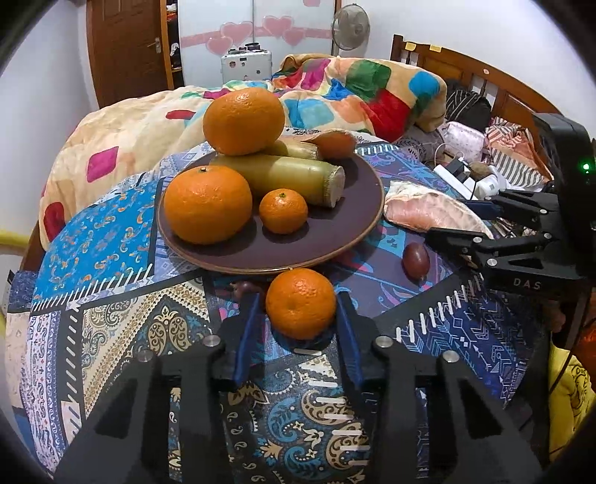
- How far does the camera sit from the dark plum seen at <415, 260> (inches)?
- 5.5 inches
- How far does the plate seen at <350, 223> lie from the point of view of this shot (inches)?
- 6.4 inches
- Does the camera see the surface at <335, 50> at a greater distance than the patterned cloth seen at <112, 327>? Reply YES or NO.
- YES
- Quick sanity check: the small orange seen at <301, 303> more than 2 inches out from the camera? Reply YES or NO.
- YES
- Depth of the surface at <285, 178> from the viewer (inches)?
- 6.5 inches
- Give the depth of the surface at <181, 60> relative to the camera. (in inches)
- 48.3 inches
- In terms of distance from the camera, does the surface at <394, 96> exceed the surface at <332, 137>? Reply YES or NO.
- YES
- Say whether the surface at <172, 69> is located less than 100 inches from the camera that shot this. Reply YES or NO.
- YES
